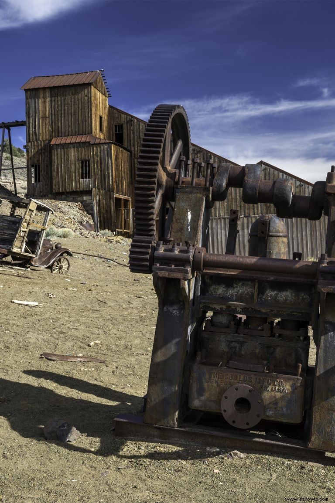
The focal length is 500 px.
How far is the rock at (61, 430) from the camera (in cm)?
403.1
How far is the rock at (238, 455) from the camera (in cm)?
370.1
